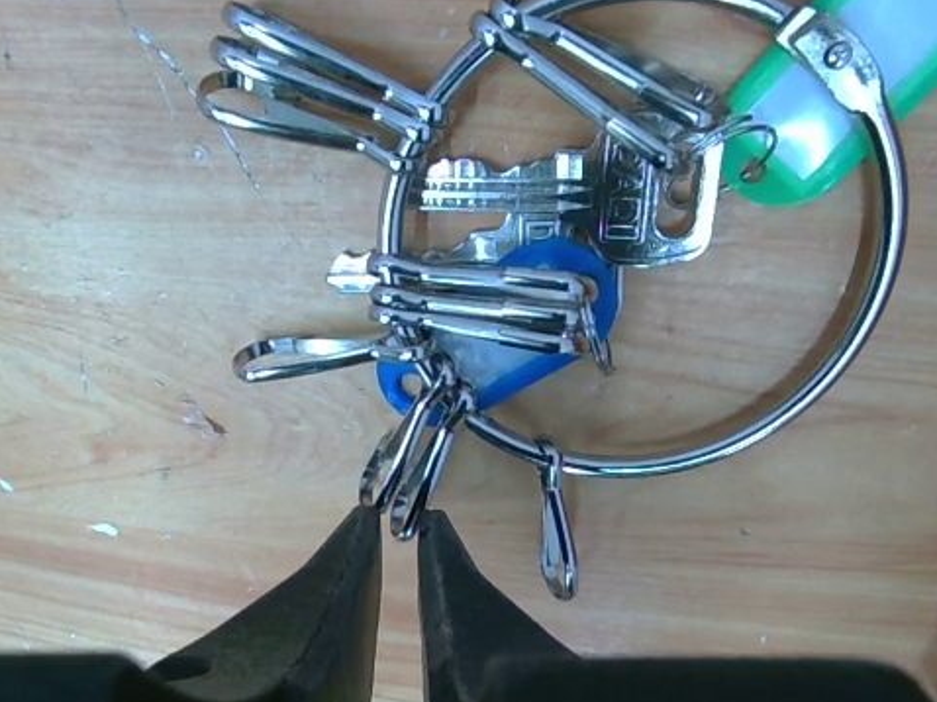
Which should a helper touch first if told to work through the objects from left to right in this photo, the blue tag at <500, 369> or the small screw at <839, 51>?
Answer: The blue tag
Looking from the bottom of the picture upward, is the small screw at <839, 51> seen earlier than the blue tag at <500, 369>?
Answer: No
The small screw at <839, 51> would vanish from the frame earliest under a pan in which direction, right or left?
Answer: Left
